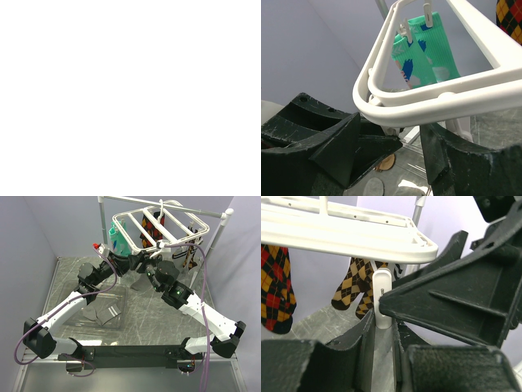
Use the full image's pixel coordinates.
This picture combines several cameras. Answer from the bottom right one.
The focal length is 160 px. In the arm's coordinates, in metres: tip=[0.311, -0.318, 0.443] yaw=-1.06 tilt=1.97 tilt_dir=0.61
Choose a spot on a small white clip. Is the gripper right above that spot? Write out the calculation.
Small white clip: pixel (382, 279)
Going straight down, the gripper lands at: (384, 314)
Offset right in the picture ~ -0.009 m
Offset up in the picture ~ -0.013 m (measured in the arm's xy plane; from this camera angle, the point appears above the landing spot)
Picture right, in the arm's axes = (cos(yaw), sin(yaw)) = (cos(-1.06), sin(-1.06)) = (0.489, -0.872)
Picture up, in the arm's axes = (-sin(yaw), cos(yaw)) = (0.872, 0.489)
Move = offset right * picture right + offset up * picture up = -0.009 * (0.489, -0.872) + (-0.013) * (0.872, 0.489) = (-0.016, 0.001) m
New position = tip + move = (0.311, -0.318) + (-0.016, 0.001) = (0.295, -0.317) m
Length of the move = sqrt((-0.016)**2 + 0.001**2) = 0.016 m
Lined up (within 0.02 m)? 0.016 < 0.02, so yes
